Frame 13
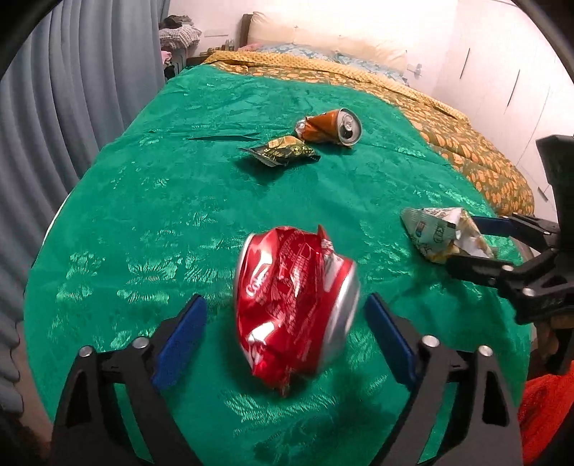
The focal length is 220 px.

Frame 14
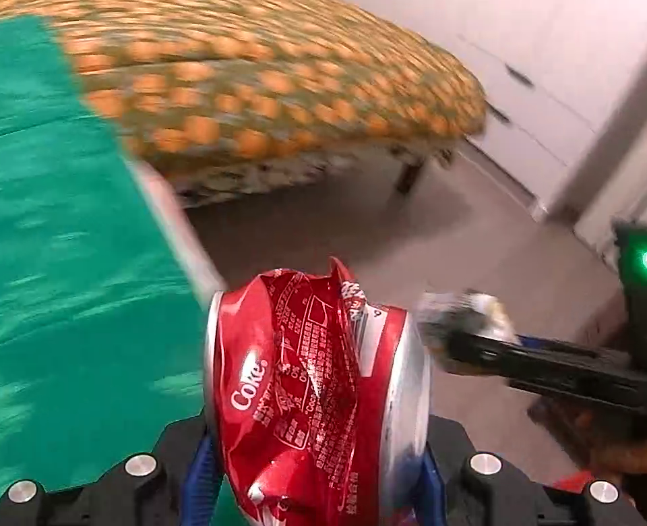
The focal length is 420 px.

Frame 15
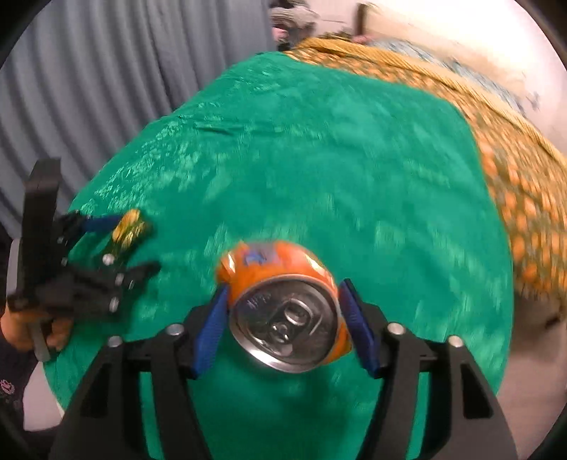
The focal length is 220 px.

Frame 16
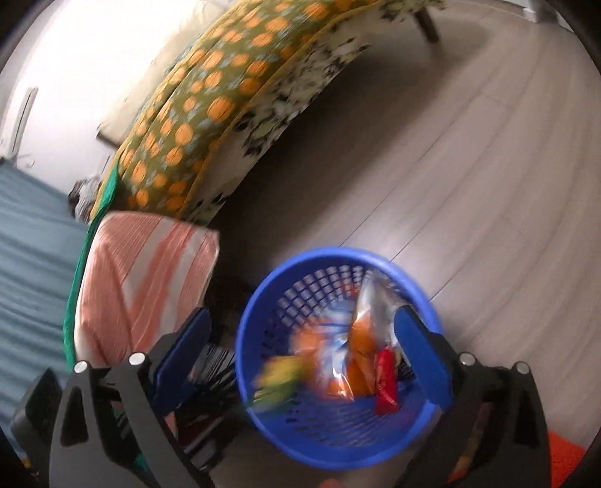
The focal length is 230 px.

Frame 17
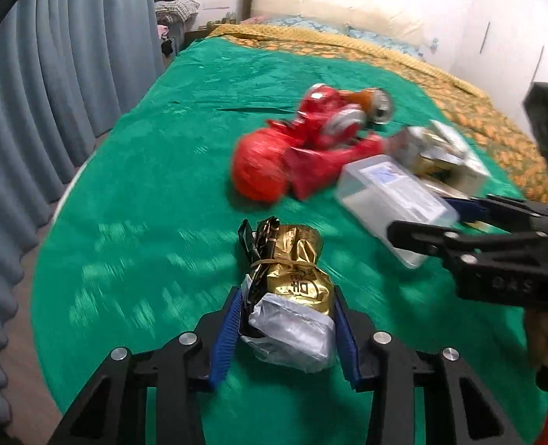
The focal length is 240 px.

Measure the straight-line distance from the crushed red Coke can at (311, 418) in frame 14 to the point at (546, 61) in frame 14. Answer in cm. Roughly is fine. 180
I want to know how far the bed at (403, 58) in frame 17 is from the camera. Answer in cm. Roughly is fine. 95
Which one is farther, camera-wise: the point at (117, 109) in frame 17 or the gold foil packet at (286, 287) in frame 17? point at (117, 109) in frame 17
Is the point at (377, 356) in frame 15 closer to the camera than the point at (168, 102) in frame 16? Yes
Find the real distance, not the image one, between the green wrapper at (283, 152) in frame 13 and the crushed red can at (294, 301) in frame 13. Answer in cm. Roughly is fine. 19
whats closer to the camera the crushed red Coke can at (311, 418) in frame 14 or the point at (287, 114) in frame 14 crushed red Coke can at (311, 418) in frame 14
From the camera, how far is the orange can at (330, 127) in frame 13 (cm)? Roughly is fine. 26
